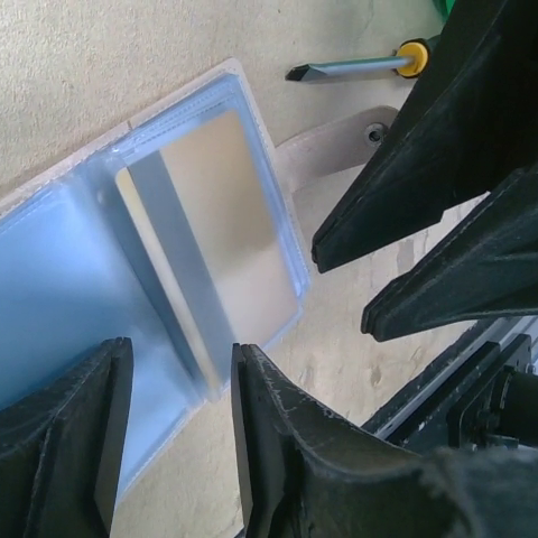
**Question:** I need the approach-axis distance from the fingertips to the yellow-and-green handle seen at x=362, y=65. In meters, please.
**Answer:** Estimated 0.149 meters.

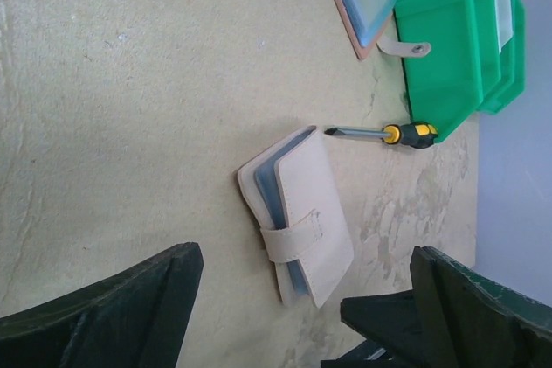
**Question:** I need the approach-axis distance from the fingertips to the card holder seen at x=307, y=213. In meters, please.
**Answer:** Estimated 0.065 meters.

